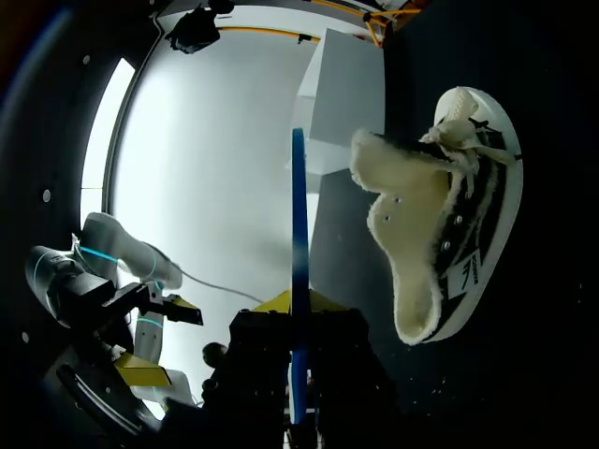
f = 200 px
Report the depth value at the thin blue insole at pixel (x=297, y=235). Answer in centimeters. 10.3
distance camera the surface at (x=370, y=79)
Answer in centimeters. 30.3
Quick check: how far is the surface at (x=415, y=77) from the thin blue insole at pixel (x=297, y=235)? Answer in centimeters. 32.9
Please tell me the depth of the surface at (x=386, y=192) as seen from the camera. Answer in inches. 6.1
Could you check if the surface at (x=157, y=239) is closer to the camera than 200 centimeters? Yes
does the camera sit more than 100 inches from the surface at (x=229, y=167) No
